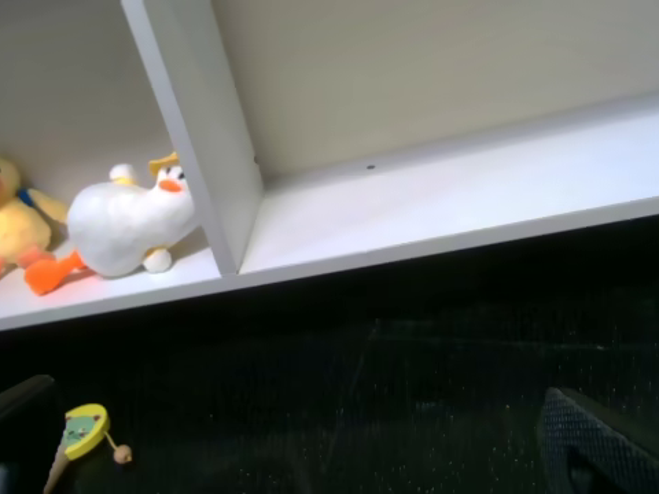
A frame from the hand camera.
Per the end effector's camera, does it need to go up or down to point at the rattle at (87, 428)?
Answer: down
